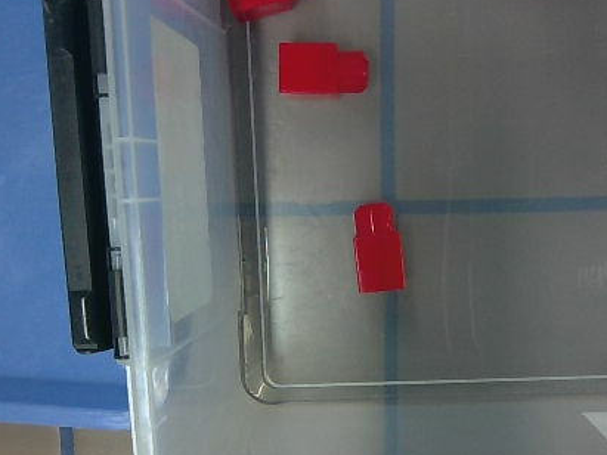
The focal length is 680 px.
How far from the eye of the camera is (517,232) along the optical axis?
469 mm

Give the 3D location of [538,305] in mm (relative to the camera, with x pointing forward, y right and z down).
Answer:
(471, 164, 54)

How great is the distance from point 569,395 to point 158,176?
1.067 ft

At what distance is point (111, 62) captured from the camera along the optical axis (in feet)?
1.021

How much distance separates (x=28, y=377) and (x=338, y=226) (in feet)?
0.823

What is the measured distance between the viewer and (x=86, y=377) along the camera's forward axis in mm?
494

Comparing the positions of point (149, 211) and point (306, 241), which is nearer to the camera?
point (149, 211)

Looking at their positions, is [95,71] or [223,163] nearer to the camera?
[95,71]

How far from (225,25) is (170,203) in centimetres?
16.8

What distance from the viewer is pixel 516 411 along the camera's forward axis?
0.476m

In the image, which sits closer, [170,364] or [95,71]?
[95,71]

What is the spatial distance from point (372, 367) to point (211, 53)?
236mm

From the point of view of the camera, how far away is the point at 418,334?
47.7 centimetres

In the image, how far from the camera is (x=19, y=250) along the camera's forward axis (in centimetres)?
49.1

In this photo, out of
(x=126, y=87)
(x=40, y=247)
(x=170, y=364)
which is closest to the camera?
(x=126, y=87)

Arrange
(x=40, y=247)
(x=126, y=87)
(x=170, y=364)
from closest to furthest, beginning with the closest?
(x=126, y=87) → (x=170, y=364) → (x=40, y=247)

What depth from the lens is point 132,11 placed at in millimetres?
317

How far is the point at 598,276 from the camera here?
467 mm

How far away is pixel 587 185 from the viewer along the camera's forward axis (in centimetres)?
46.4

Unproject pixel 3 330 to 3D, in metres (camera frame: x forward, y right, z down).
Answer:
(0.496, -0.216, 0.074)

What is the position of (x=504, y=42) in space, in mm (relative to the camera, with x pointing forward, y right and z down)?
(461, 133, -122)

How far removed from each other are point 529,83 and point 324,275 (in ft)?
0.619

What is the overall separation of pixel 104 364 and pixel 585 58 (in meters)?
0.394
